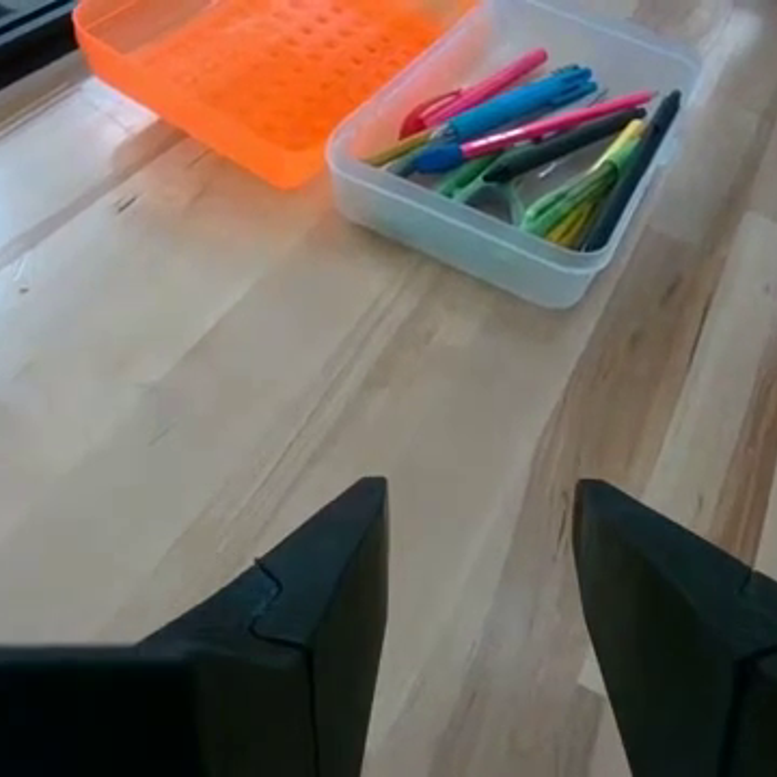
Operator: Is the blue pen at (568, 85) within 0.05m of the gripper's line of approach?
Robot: No.
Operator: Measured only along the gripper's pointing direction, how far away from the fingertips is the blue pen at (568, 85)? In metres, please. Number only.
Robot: 0.337
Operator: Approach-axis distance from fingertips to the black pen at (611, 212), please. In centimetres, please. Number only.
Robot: 23.3
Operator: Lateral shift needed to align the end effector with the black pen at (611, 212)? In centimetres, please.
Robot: right by 7.3
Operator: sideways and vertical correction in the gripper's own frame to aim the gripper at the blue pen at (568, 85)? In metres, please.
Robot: right by 0.069, then up by 0.086
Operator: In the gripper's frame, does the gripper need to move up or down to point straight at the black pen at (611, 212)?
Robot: up
